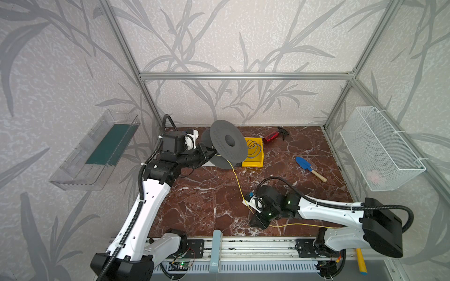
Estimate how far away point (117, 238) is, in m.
0.39
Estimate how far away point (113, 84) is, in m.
0.80
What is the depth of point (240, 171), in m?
1.01
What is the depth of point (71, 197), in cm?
60.4
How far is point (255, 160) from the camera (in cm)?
103.1
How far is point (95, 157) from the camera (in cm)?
68.0
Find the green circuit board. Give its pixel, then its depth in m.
(174, 266), 0.733 m
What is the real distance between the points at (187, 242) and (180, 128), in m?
0.76
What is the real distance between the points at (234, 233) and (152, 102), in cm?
90.0
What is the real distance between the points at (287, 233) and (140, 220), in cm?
65.3
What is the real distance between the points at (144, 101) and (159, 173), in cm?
76.5
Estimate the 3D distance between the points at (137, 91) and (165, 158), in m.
0.67
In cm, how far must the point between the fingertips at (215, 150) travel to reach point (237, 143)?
9.6
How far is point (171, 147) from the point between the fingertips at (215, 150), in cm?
22.1
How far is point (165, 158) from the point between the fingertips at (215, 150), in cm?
22.2
